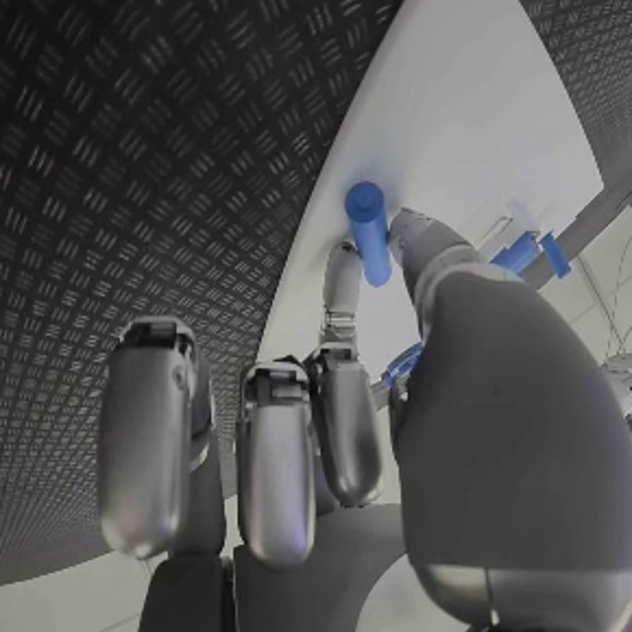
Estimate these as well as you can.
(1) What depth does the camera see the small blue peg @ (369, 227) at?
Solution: 10.4 centimeters
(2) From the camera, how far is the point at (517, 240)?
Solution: 16.0 centimeters
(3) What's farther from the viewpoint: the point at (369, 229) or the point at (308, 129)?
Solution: the point at (369, 229)
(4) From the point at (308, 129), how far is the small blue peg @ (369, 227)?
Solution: 3.7 centimeters
